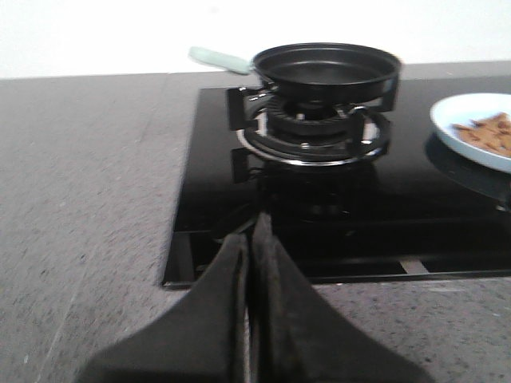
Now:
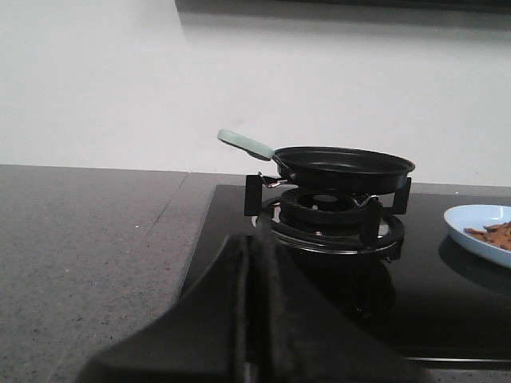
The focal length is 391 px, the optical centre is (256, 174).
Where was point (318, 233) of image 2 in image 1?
[304, 144]
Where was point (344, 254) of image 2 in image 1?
[331, 166]
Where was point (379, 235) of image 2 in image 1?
[366, 140]
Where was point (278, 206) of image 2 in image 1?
[263, 112]
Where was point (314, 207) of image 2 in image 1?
[300, 115]
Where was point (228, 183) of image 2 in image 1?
[211, 84]
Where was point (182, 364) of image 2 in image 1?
on the gripper
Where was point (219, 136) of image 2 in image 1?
[191, 54]
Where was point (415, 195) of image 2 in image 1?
[406, 82]
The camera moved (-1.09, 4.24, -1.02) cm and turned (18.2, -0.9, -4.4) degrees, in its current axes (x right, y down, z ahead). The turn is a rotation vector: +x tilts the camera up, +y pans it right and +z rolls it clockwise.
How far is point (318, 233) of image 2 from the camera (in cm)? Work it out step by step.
Match in image 1: (304, 144)
Lens distortion: small
With the camera's turn undone = (304, 144) rotated by (-18.2, 0.9, 4.4) degrees = (309, 274)
Shift in y = 274 - 233 = 41 px
Pixels from centre = 274 - 174 = 100 px
Depth = (focal length × move down - pixels from centre × move ahead) / shift = (391 × 4.24 - 100 × (-1.02)) / 41 = (1657.84 - (-102)) / 41 = 1759.84 / 41 = 42.9 cm
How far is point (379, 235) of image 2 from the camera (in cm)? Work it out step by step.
Match in image 1: (366, 140)
Lens distortion: small
With the camera's turn undone = (366, 140) rotated by (-18.2, 0.9, 4.4) degrees = (373, 275)
Shift in y = 275 - 235 = 40 px
Pixels from centre = 275 - 174 = 101 px
Depth = (focal length × move down - pixels from centre × move ahead) / shift = (391 × 4.24 - 101 × (-1.02)) / 40 = (1657.84 - (-103.02)) / 40 = 1760.86 / 40 = 44.0 cm
